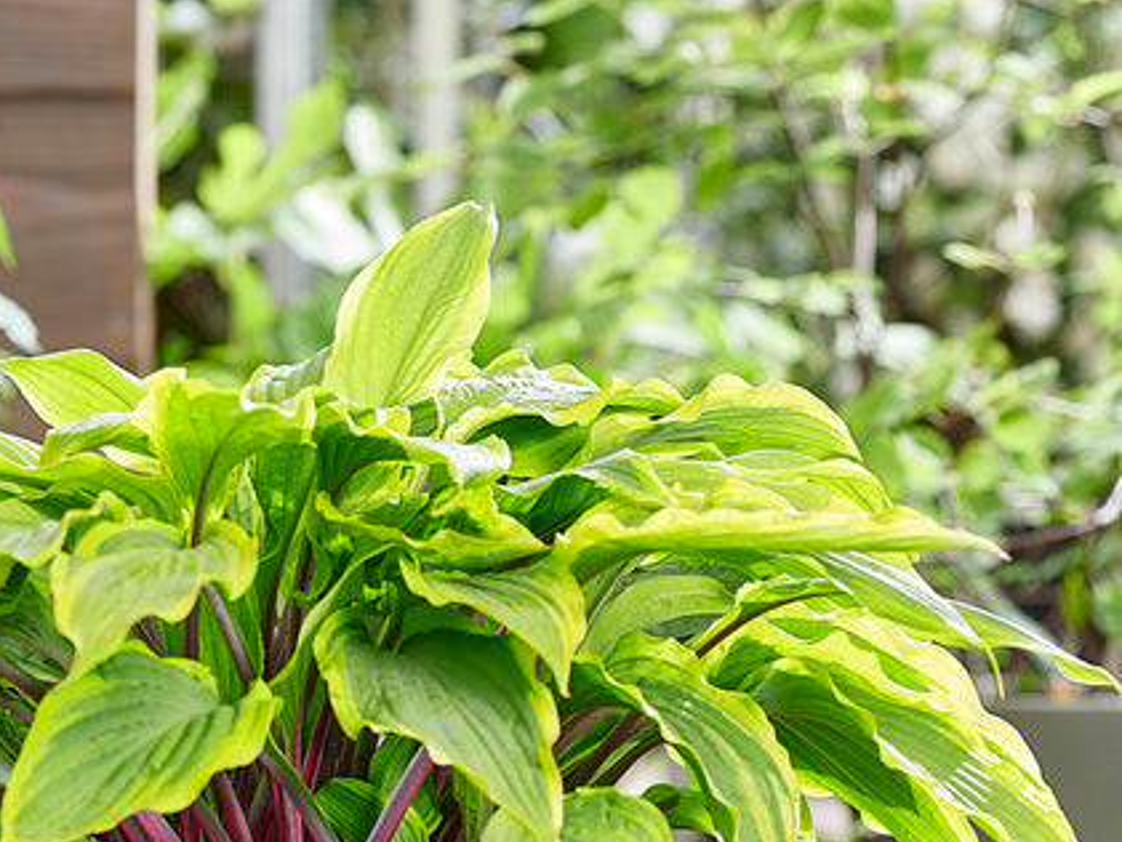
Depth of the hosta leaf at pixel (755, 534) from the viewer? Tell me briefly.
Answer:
Roughly 152 cm from the viewpoint.
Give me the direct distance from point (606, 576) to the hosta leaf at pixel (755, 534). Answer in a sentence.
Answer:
It's about 10 cm.
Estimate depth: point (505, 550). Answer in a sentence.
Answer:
I'd say 152 cm.
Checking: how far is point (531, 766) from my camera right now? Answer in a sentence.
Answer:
I'd say 147 cm.
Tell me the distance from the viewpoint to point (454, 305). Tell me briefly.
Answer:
164 cm from the camera.
